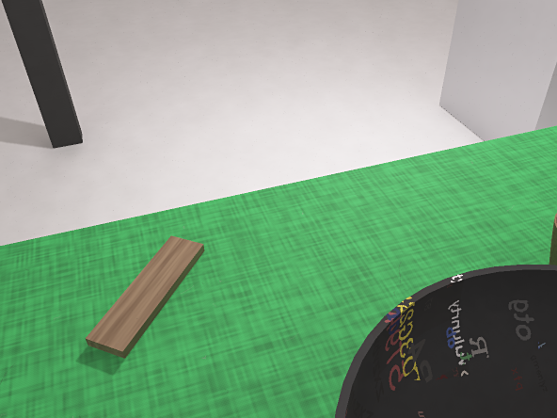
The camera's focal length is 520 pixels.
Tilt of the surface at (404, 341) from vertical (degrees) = 22
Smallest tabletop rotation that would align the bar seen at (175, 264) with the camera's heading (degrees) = 23
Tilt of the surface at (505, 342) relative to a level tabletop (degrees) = 48
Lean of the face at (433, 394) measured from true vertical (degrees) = 49
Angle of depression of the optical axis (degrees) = 38
